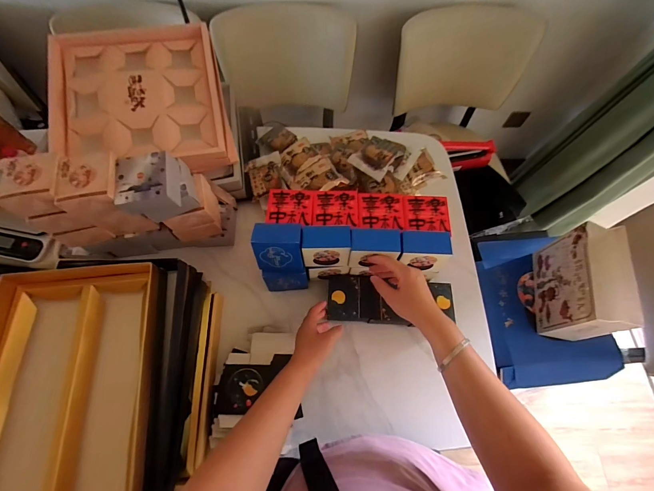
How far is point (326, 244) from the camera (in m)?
0.557
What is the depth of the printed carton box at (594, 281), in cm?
85.5
